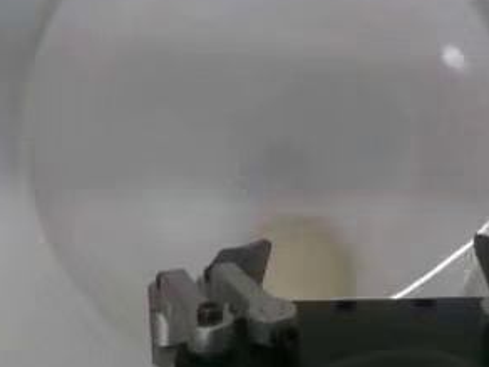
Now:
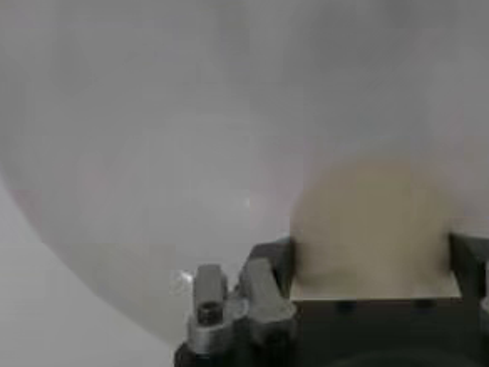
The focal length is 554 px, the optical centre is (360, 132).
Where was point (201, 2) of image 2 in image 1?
[191, 111]
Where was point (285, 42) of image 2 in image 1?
[246, 146]
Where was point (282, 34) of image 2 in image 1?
[244, 140]
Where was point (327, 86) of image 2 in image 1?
[270, 179]
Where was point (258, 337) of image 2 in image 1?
on the gripper
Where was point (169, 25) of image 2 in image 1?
[166, 125]
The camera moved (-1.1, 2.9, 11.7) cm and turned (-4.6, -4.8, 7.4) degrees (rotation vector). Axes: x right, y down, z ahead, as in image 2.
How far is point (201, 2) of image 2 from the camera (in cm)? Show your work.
Same point in image 1: (191, 111)
Lens distortion: small
Corrected for the turn = (191, 111) rotated by (4.6, 4.8, -7.4) degrees = (236, 86)
Disparity in y = 86 - 2 = 84 px
Pixels from centre = 86 - 132 = -46 px
Depth = (focal length × move down - pixels from centre × move ahead) / disparity = (554 × 2.9 - (-46) × 11.7) / 84 = (1606.6 - (-538.2)) / 84 = 2144.8 / 84 = 25.5 cm
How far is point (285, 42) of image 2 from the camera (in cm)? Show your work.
Same point in image 1: (246, 146)
Lens distortion: small
Corrected for the turn = (246, 146) rotated by (4.6, 4.8, -7.4) degrees = (293, 113)
Disparity in y = 113 - 42 = 71 px
Pixels from centre = 113 - 132 = -19 px
Depth = (focal length × move down - pixels from centre × move ahead) / disparity = (554 × 2.9 - (-19) × 11.7) / 71 = (1606.6 - (-222.3)) / 71 = 1828.9 / 71 = 25.8 cm
